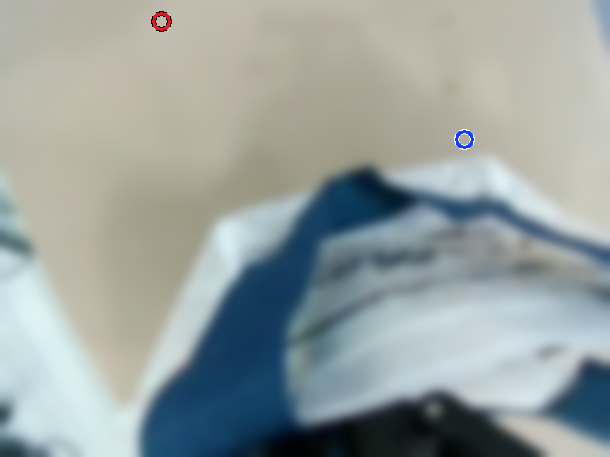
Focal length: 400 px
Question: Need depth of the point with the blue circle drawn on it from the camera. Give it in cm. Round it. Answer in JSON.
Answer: {"answer_cm": 31}

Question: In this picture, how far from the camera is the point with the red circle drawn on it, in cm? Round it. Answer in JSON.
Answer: {"answer_cm": 28}

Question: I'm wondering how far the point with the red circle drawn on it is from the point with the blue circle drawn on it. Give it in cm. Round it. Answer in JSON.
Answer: {"answer_cm": 27}

